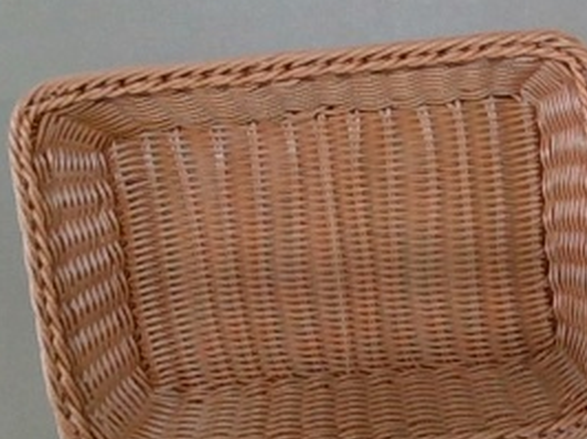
The camera is separated from the surface at (x=153, y=312) by 0.582 meters.
From the lens, the surface at (x=356, y=146) is about 0.543 meters away.
The actual distance between the surface at (x=153, y=312) and the surface at (x=316, y=347) is close to 0.109 meters.
The actual distance between the surface at (x=157, y=376) and the brown basket at (x=305, y=62) is close to 0.238 meters.
